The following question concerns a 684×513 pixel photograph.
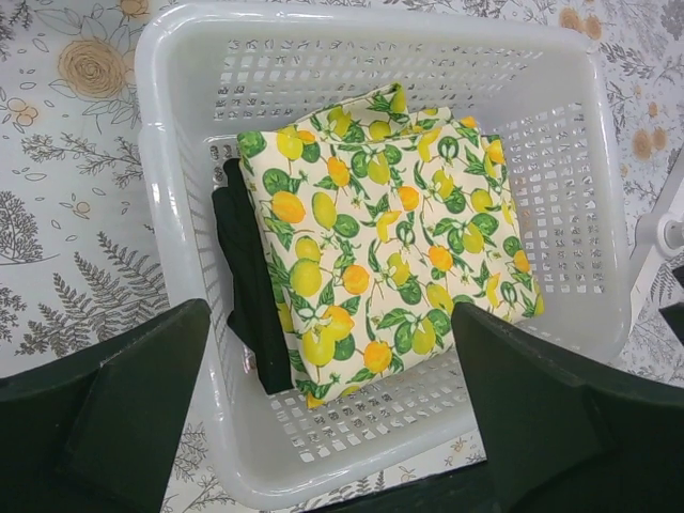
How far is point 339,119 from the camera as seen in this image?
32.0cm

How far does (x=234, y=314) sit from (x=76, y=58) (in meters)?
0.199

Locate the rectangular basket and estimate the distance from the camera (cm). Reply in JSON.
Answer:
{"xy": [369, 470], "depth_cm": 24.3}

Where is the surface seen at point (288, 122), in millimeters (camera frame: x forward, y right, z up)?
(321, -35, 106)

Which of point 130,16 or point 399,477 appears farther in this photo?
point 399,477

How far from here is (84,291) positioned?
27.5 centimetres

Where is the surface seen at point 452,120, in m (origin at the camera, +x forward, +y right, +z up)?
(0.377, 0.108, 0.127)

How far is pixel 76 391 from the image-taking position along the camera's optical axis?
7.5 centimetres

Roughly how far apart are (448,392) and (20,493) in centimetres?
28.0

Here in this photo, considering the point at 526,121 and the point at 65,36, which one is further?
the point at 526,121

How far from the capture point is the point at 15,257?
0.260 metres

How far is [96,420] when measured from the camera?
81 mm

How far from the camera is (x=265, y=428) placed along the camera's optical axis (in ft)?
0.879

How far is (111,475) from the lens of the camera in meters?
0.087

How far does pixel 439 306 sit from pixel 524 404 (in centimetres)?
21.8

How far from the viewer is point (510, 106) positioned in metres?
0.374

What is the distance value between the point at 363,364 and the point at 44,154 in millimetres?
247

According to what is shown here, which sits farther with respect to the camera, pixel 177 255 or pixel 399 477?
pixel 399 477
